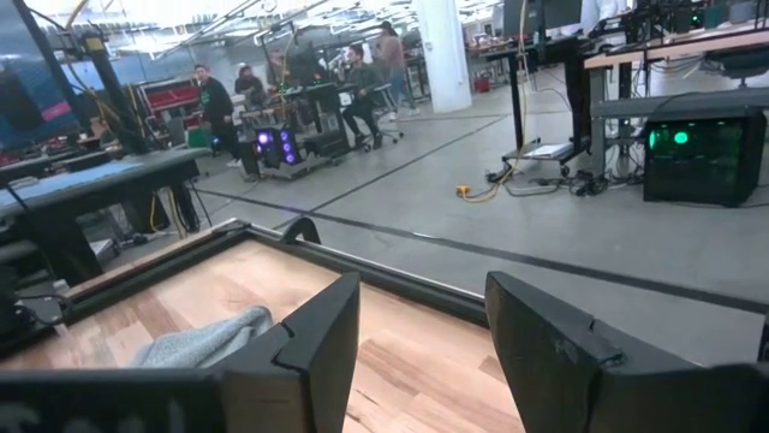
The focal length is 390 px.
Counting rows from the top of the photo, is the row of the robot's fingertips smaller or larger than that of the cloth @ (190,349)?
smaller

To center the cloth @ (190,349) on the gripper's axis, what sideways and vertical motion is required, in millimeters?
left: 220, down: 221

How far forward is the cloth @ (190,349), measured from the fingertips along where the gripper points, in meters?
0.242

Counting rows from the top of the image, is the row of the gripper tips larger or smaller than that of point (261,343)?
smaller

